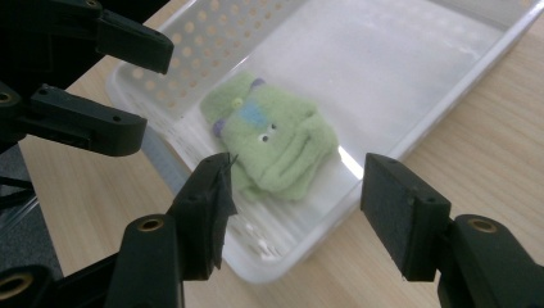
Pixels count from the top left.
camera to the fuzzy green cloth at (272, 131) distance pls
I'd say 0.21 meters.
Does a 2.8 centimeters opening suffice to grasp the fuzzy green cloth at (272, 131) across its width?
no
